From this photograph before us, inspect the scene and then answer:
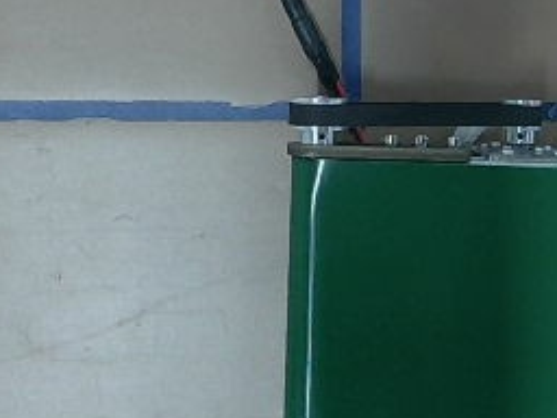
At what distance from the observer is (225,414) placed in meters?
0.55

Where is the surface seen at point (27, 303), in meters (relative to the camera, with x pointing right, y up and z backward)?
(-0.131, -0.049, -0.540)

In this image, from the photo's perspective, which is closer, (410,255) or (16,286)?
(410,255)

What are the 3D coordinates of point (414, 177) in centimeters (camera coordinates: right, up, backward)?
(6.2, 1.4, -45.5)

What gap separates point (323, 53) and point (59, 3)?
0.450 feet

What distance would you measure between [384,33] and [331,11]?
0.097 feet

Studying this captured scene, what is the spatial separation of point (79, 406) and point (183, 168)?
13.8 cm

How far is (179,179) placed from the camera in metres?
0.53

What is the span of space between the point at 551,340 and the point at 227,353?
6.78 inches

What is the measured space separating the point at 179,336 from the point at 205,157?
9.6 centimetres

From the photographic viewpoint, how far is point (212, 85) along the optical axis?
521 millimetres

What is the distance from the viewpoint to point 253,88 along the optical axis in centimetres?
52.1

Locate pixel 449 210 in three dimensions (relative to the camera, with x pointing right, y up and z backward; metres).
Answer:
(0.078, 0.000, -0.457)

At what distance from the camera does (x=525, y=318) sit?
466 millimetres

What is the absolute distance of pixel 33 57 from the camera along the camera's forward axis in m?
0.52

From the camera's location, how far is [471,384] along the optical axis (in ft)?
1.54

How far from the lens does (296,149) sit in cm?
45.7

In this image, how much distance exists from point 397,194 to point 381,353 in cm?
7.4

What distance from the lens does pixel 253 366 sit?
546 mm

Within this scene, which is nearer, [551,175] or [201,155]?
[551,175]

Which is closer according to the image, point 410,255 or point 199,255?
point 410,255
